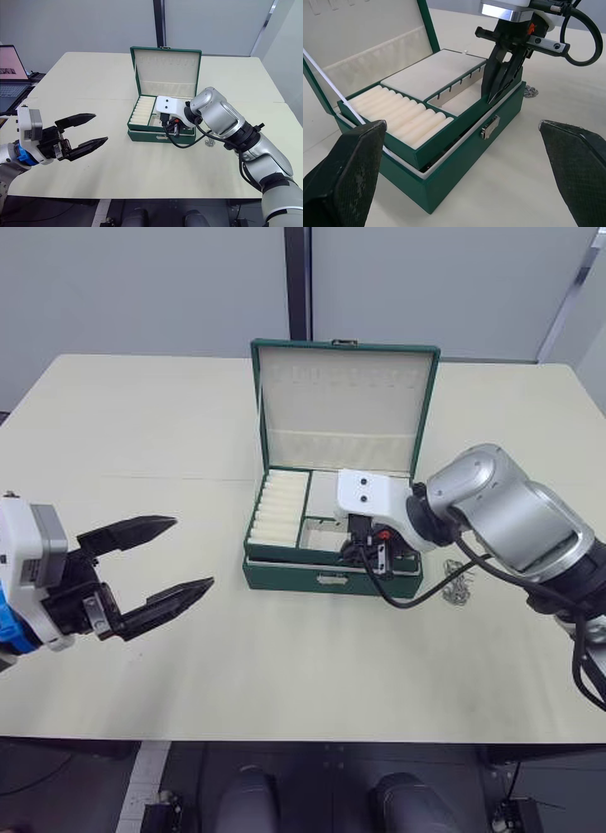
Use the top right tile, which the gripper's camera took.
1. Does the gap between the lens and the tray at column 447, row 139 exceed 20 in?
no
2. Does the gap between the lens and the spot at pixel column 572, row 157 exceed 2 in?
yes
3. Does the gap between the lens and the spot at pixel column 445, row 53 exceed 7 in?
yes
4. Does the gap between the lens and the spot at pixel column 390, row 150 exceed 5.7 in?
yes
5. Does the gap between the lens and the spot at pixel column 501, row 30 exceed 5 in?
yes
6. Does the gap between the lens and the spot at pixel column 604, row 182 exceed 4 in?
no
